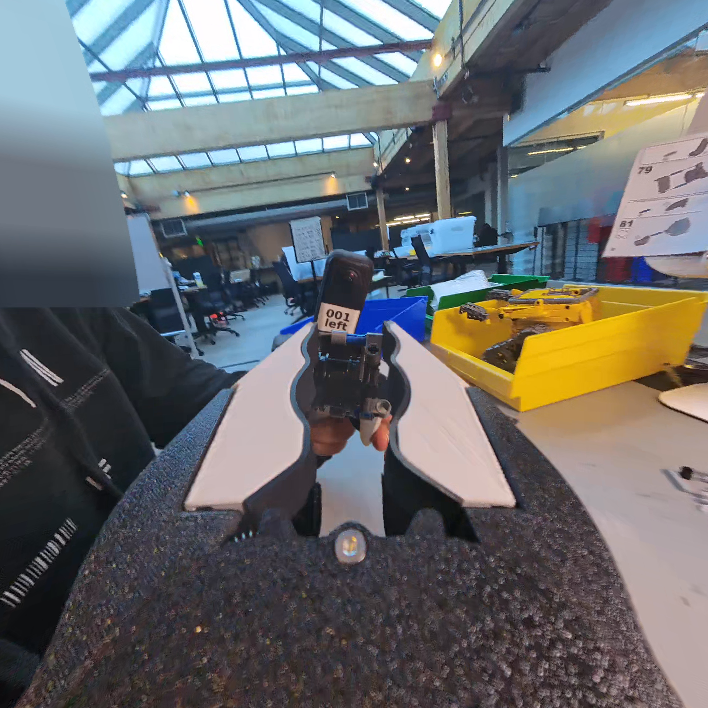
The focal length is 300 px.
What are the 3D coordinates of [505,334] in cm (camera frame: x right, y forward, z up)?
(28.0, 55.0, 3.6)

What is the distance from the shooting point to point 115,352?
1.047 feet

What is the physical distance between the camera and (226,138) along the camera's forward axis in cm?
436.6

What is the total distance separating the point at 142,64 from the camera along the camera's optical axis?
4.431 metres

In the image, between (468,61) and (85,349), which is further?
(468,61)

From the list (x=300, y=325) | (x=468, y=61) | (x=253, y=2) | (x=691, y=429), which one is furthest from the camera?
(x=253, y=2)

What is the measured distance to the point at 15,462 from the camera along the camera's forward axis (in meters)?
0.170

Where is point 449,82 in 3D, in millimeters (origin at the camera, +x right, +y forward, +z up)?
(1384, 4313, 3943)

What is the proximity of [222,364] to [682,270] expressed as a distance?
3.464 meters

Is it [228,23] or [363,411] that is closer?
[363,411]

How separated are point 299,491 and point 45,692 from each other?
1.74 inches

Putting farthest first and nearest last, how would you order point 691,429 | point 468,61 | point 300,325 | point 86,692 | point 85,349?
point 468,61
point 300,325
point 691,429
point 85,349
point 86,692

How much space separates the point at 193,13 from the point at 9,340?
21.992 feet

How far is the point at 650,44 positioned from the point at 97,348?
17.757 ft

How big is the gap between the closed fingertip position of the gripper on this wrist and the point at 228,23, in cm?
679.2

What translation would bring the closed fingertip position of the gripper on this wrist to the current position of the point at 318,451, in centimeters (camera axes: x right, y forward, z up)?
(-3.1, 10.7, -10.0)

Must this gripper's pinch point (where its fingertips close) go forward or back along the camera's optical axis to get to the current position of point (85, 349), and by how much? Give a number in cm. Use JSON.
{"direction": "forward", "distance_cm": 10.6}

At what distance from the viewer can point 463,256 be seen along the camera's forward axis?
342.7 centimetres

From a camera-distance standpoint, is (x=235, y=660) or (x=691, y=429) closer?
(x=235, y=660)

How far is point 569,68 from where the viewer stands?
3935mm

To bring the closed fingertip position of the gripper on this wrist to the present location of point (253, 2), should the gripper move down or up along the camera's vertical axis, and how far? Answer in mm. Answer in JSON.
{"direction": "up", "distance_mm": 5162}

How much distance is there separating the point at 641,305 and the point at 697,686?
0.479m

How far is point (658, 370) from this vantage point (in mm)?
405

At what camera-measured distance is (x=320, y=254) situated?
2358mm

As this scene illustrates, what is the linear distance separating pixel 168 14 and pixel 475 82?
4.593 meters

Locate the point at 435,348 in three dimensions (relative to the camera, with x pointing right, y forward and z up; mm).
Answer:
(142, 517, 9)

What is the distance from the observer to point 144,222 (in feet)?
7.915
